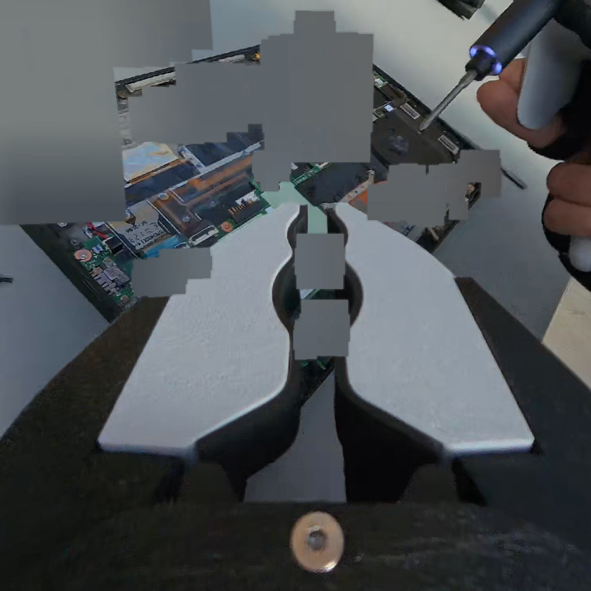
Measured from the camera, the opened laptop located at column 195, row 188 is 247 millimetres away.
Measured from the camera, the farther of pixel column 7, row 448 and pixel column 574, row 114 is pixel column 574, row 114.
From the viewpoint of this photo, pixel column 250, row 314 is 87 millimetres away.
